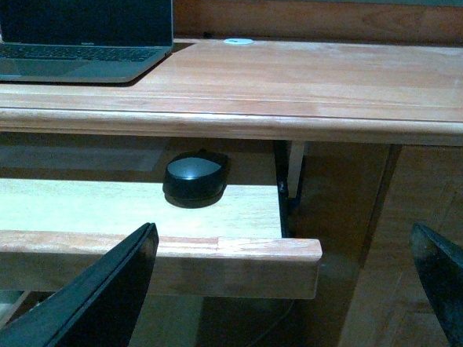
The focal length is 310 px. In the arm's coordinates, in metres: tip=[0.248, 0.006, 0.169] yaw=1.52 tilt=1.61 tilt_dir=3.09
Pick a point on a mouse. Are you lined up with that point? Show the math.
Mouse: pixel (197, 177)
Where the gripper would land, going straight down: (274, 320)
Gap right in the image ≈ -0.062 m
Gap up in the image ≈ 0.177 m
Image right, in the arm's axes = (cos(yaw), sin(yaw)) = (cos(1.52), sin(1.52)) = (0.051, 0.999)
Image up, in the arm's axes = (-sin(yaw), cos(yaw)) = (-0.999, 0.051)
Move = gap right · image right + gap up · image up = -0.062 · (0.051, 0.999) + 0.177 · (-0.999, 0.051) = (-0.180, -0.053) m
Goal = tip + move = (0.248, 0.006) + (-0.180, -0.053) = (0.068, -0.047) m
Distance to move = √((-0.180)² + (-0.053)²) = 0.188 m
Lined up (within 0.02 m)? 0.188 ≥ 0.02, so no
